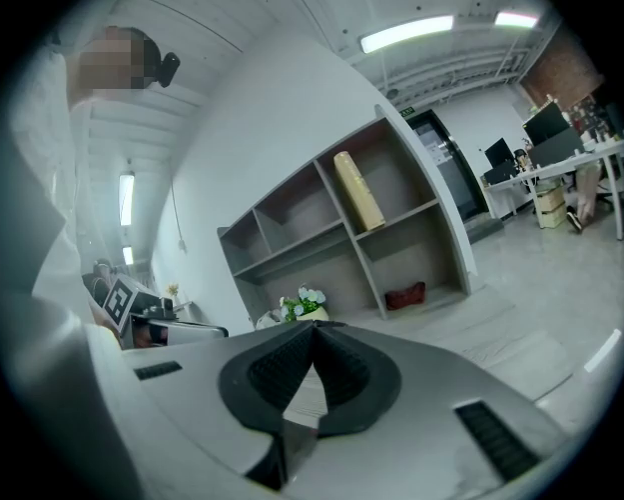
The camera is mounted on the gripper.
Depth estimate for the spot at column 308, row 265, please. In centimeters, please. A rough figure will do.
67 cm.
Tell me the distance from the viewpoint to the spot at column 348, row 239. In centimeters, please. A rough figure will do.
57 cm.
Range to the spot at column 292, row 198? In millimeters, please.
642 mm.
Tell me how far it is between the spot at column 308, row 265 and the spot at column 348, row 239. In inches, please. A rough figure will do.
9 in.
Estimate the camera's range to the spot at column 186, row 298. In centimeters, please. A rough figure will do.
163 cm.
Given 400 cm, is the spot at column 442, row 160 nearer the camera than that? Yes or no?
Yes.
